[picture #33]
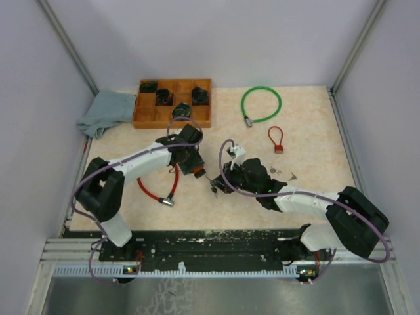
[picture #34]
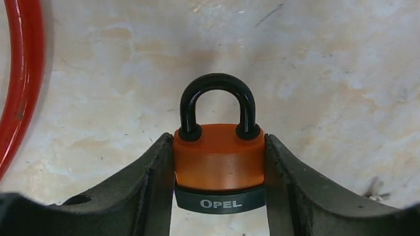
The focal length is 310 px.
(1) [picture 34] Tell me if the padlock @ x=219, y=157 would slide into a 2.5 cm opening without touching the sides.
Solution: no
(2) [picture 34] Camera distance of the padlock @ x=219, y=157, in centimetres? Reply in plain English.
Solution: The padlock @ x=219, y=157 sits about 12.8 cm away.
